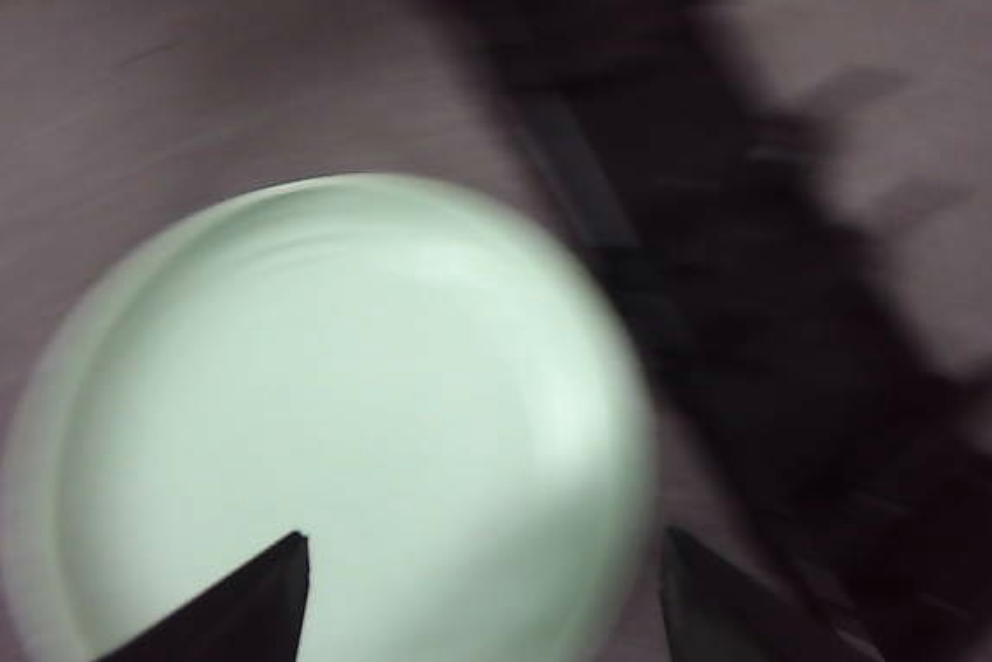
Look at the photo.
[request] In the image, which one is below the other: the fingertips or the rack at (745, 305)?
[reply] The fingertips
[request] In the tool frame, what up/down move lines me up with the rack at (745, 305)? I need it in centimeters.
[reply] Down: 2.0 cm
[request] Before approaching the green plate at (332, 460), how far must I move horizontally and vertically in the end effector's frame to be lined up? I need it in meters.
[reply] Left: 0.056 m, down: 0.062 m
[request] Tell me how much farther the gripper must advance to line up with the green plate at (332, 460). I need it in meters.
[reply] 0.149 m
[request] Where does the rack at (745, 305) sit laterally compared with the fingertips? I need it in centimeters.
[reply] Right: 10.8 cm
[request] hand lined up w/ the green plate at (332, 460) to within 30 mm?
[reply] No
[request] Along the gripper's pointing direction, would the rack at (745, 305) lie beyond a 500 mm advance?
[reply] No
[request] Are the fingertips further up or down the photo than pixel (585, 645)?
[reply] Up
